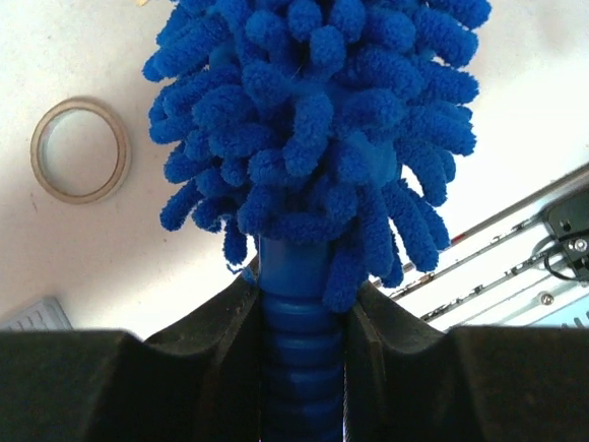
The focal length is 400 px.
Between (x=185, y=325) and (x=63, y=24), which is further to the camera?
(x=63, y=24)

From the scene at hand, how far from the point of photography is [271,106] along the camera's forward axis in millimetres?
92

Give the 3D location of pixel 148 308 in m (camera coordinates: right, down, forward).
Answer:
(-0.134, 0.080, 0.371)

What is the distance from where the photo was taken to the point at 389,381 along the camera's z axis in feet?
0.19

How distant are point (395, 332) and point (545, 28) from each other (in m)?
0.35

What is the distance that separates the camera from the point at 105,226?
14.60 inches

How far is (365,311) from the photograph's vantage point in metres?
0.09

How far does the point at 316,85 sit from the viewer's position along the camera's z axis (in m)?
0.09

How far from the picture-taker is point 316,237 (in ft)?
0.32

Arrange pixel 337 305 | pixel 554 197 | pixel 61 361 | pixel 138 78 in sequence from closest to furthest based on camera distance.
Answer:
pixel 61 361, pixel 337 305, pixel 554 197, pixel 138 78

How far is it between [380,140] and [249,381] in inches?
2.47

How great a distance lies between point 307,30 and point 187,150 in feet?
0.14

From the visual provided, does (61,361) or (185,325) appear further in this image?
(185,325)

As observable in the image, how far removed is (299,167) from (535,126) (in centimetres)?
31.2

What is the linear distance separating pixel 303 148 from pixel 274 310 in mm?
46

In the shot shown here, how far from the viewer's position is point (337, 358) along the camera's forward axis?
111 mm

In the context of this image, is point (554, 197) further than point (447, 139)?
Yes

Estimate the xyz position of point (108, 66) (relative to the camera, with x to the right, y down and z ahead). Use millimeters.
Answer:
(-168, -139, 361)

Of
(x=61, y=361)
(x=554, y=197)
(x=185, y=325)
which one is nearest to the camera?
(x=61, y=361)

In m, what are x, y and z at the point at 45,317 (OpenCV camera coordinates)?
(-0.227, 0.088, 0.369)

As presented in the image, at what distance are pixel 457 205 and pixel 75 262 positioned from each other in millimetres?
348

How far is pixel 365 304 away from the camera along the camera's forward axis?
0.10 m

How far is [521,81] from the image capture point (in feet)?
1.04
